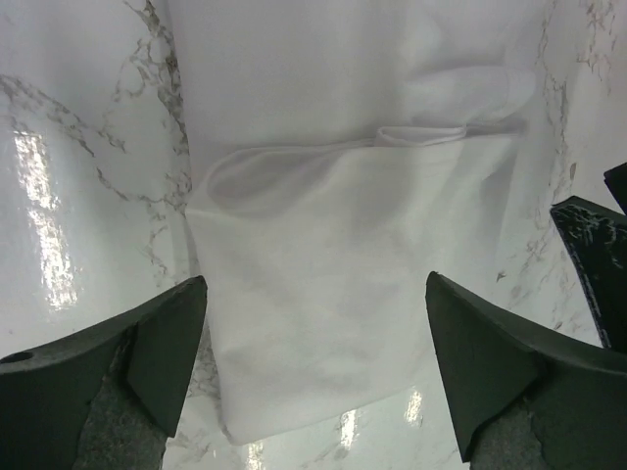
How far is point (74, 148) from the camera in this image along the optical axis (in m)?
0.153

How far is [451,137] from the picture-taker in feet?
0.719

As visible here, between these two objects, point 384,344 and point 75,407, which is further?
point 384,344

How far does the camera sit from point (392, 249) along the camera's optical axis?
0.728 ft

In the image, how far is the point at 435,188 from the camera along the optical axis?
22.5cm

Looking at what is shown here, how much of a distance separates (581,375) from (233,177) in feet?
0.492

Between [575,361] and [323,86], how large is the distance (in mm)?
160

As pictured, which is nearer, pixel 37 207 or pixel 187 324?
pixel 187 324

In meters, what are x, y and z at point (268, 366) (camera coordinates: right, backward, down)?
(-0.028, -0.217, 0.074)

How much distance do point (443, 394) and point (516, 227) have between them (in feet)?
0.502

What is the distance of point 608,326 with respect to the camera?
0.546 feet

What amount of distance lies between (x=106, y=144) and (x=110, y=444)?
11.9cm

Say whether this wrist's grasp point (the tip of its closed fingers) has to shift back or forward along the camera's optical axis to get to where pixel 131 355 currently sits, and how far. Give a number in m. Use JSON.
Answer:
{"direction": "back", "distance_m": 0.059}

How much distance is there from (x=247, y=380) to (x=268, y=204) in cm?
10.1

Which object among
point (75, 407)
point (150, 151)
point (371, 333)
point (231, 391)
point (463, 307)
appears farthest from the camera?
point (371, 333)

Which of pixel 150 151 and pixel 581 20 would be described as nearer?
pixel 150 151

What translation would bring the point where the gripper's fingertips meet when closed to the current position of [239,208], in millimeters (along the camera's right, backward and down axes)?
(-35, -29, -32)

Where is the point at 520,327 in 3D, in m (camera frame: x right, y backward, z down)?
(0.052, -0.098, 0.023)

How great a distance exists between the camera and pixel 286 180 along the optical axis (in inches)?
7.33

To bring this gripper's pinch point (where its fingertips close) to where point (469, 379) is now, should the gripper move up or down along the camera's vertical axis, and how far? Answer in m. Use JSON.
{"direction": "down", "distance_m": 0.021}

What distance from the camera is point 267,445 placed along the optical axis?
0.843 feet

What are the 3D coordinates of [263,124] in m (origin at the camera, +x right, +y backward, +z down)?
(-0.027, -0.182, -0.053)

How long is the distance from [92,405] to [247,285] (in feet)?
0.396

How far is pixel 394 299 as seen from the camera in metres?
0.235

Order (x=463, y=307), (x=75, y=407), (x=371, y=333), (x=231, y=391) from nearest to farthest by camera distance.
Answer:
(x=75, y=407), (x=463, y=307), (x=231, y=391), (x=371, y=333)

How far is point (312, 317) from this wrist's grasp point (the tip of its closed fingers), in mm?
72

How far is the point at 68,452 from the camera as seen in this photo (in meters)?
0.072
